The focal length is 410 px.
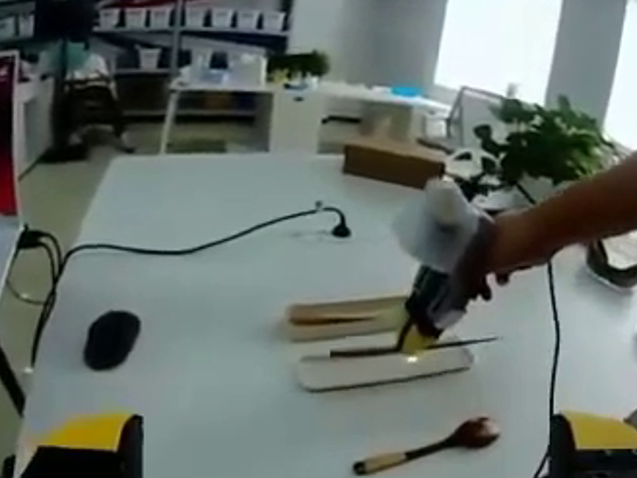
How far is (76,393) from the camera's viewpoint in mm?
400

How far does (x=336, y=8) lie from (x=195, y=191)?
5.628 metres

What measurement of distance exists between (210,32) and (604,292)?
579.5cm

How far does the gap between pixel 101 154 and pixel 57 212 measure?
4.717ft

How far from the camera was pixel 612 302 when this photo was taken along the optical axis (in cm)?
68.5

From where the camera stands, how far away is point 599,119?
2.347 metres

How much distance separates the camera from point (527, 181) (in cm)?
106.8

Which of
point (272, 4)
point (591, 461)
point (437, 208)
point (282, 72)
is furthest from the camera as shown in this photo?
point (272, 4)

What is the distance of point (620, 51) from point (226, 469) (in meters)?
3.152

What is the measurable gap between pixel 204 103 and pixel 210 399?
5.122 metres

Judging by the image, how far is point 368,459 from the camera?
373 mm

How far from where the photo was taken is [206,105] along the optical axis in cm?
500.4

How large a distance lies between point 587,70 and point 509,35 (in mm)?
1169

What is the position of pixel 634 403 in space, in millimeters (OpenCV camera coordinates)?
(451, 246, 431)

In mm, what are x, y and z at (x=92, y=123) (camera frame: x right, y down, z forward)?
(-2606, -1280, 4041)

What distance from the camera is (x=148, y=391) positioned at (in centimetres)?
42.7

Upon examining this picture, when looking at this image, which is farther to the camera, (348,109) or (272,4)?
(272,4)

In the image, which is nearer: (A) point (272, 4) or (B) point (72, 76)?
(B) point (72, 76)

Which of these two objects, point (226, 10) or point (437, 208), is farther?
point (226, 10)

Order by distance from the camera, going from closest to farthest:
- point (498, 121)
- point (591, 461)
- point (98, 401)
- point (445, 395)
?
point (591, 461) → point (98, 401) → point (445, 395) → point (498, 121)

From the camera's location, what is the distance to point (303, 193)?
103.5cm

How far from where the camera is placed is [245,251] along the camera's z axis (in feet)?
2.446

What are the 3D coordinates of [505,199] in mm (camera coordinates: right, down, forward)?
(577, -123, 1172)
